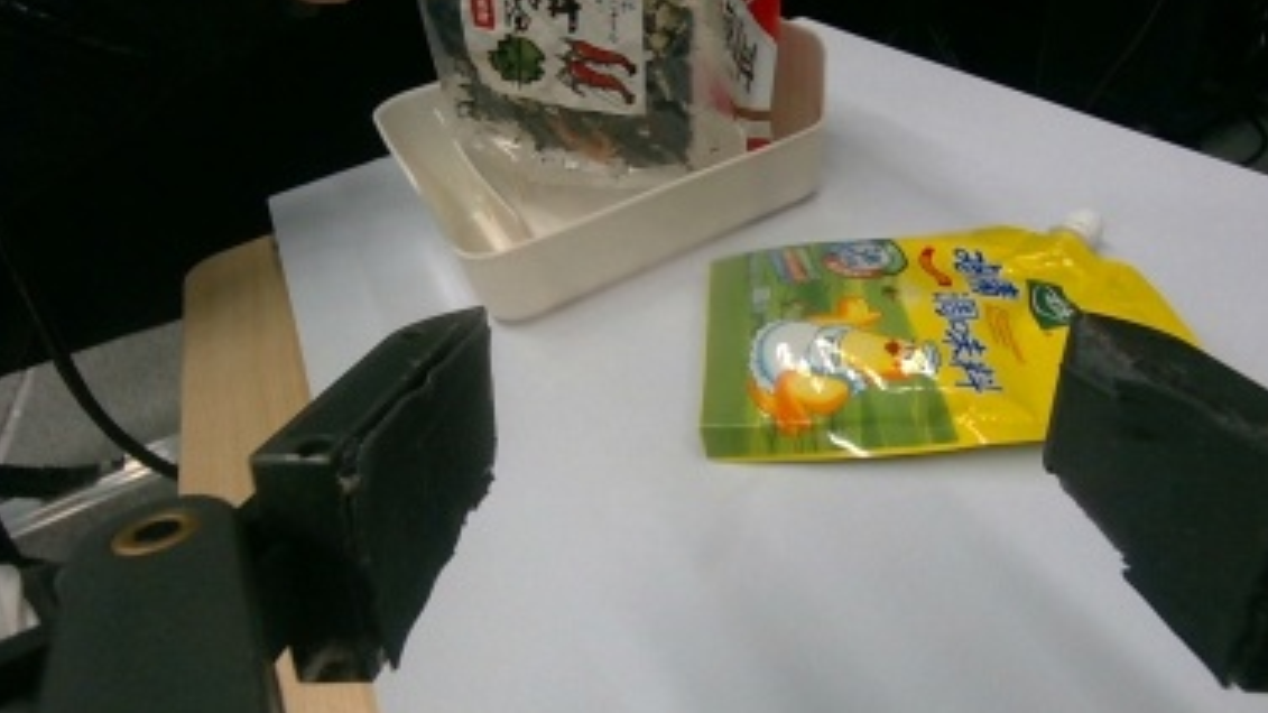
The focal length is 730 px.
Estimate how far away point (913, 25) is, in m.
1.535
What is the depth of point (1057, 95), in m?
1.477
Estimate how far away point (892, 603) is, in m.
0.244
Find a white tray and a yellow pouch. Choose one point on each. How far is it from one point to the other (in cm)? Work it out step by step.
White tray: pixel (543, 260), depth ≈ 36.6 cm
Yellow pouch: pixel (886, 344), depth ≈ 30.8 cm
Gap across the image ≈ 16.2 cm
Depth gap = 36.6 - 30.8 = 5.8 cm
Distance = sqrt(gap across the image^2 + depth gap^2) = sqrt(16.2^2 + 5.8^2) = 17.2 cm
